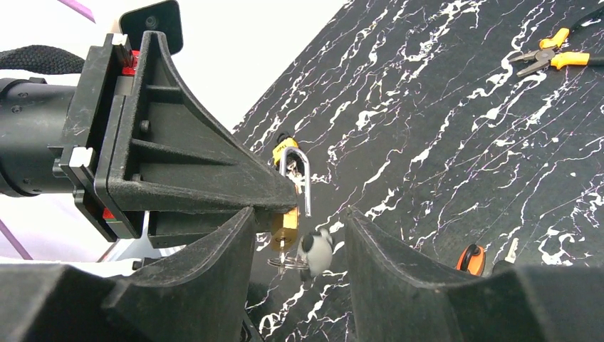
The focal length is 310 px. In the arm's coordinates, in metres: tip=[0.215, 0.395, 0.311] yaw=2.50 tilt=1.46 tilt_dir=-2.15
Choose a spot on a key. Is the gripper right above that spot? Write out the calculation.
Key: at (283, 244)
Where the gripper would land: (289, 213)
Offset right in the picture ~ -0.013 m
Offset up in the picture ~ -0.008 m
Picture right, in the arm's axes = (cos(yaw), sin(yaw)) = (cos(2.50), sin(2.50)) = (-0.801, 0.598)
Picture up, in the arm's axes = (-sin(yaw), cos(yaw)) = (-0.598, -0.801)
Move = offset right * picture right + offset up * picture up = -0.013 * (-0.801, 0.598) + (-0.008) * (-0.598, -0.801) = (0.015, -0.001) m
Target = tip + move = (0.215, 0.395) + (0.015, -0.001) = (0.230, 0.394) m
Distance to move = sqrt(0.015**2 + (-0.001)**2) = 0.015 m
Lined up (within 0.02 m)? 0.015 < 0.02, so yes
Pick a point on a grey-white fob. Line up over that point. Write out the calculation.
Grey-white fob: at (315, 251)
Where the gripper would land: (289, 213)
Offset right in the picture ~ -0.114 m (as if seen from straight overhead; perspective puts the point's pixel right of the landing spot)
Offset up in the picture ~ 0.083 m (as if seen from straight overhead; perspective puts the point's pixel below the landing spot)
Picture right, in the arm's axes = (cos(yaw), sin(yaw)) = (cos(2.50), sin(2.50)) = (-0.801, 0.598)
Picture up, in the arm's axes = (-sin(yaw), cos(yaw)) = (-0.598, -0.801)
Move = offset right * picture right + offset up * picture up = -0.114 * (-0.801, 0.598) + 0.083 * (-0.598, -0.801) = (0.042, -0.135) m
Target = tip + move = (0.215, 0.395) + (0.042, -0.135) = (0.257, 0.260) m
Distance to move = sqrt(0.042**2 + (-0.135)**2) = 0.141 m
Lined up before the move (within 0.02 m)? 0.141 >= 0.02, so no
